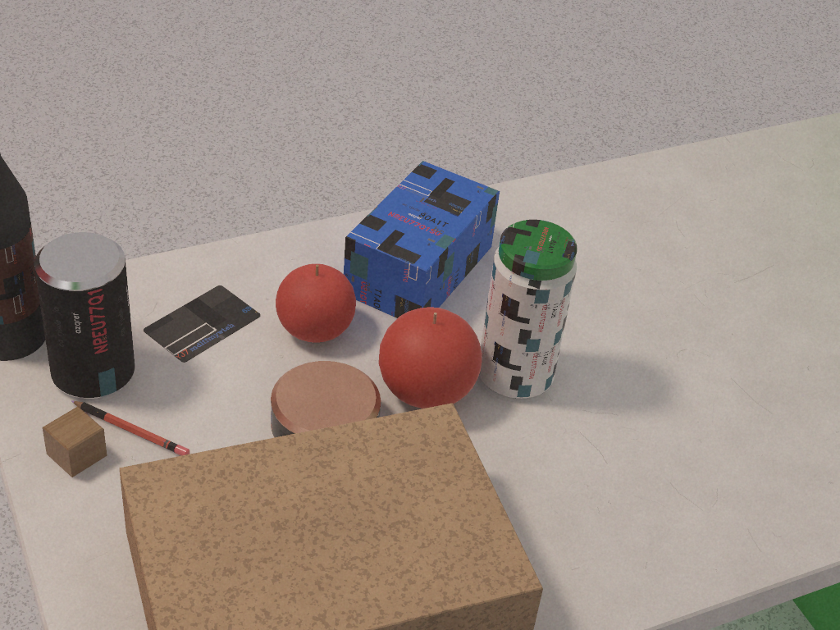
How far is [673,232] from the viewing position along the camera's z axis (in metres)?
1.276

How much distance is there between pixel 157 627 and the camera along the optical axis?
2.703 feet

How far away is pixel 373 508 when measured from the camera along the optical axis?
907 mm

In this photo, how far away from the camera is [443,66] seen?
277.6 centimetres

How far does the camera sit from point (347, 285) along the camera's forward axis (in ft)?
3.619

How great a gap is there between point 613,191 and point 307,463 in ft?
1.709

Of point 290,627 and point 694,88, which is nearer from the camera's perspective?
point 290,627

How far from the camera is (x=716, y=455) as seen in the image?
41.96 inches

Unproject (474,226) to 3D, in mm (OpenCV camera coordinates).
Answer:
(48, -77, 1169)

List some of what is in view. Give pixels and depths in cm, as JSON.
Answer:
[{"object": "block", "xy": [75, 441], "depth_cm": 98.1}, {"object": "pencil", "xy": [133, 428], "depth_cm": 102.9}]

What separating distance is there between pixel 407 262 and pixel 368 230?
1.98 inches

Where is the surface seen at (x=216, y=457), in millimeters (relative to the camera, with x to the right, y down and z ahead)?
(-141, 99, 929)

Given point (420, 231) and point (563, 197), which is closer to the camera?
point (420, 231)

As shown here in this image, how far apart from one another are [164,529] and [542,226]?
36.9cm

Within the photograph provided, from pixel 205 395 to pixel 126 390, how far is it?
0.063 metres

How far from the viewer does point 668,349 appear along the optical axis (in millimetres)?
1153

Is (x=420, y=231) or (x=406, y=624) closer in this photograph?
(x=406, y=624)

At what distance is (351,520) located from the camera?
897mm
